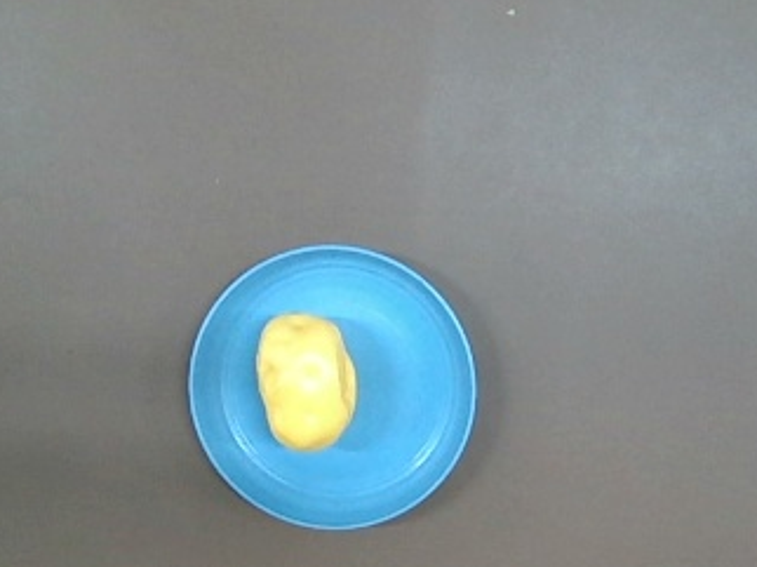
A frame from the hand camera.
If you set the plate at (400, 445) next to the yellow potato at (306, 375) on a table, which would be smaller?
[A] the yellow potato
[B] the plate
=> A
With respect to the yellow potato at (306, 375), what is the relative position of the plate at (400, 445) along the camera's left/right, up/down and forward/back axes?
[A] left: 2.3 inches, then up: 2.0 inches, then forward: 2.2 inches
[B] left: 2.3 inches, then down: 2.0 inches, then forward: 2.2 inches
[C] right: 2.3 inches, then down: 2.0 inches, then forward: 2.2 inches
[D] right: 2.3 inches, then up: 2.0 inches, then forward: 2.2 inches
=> C
